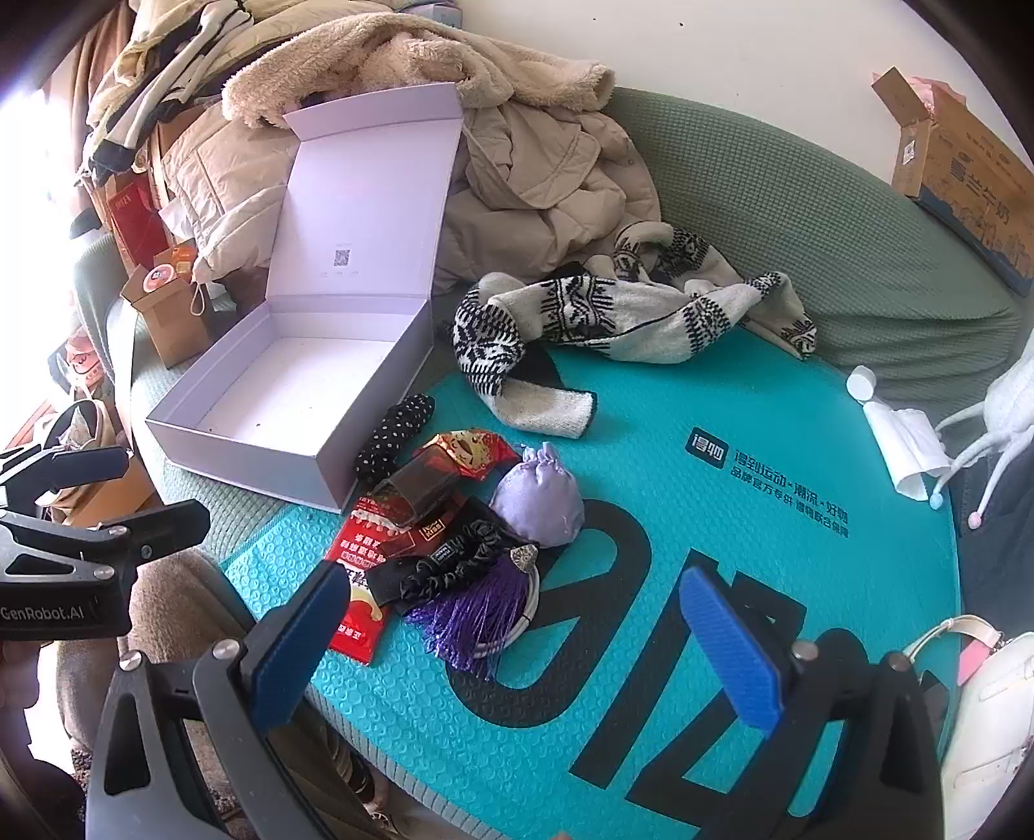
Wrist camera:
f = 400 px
Q1. Suppose a coordinate system puts the teal bubble mailer at a higher x than the black scrunchie. Toward which image side, right or left, does x increase?
A1. right

Q2. Would a robot that believes the teal bubble mailer is further right than the purple tassel in this view be mistaken?
A2. no

Q3. Which side of the red snack packet at 356,569 do I nudge, left or right, so it ends up closer to the middle of the image?
A3. left

Q4. A puck slides from the red snack packet at 356,569 horizontally toward the right border of the image. Will it go over the image's central vertical line?
A4. yes

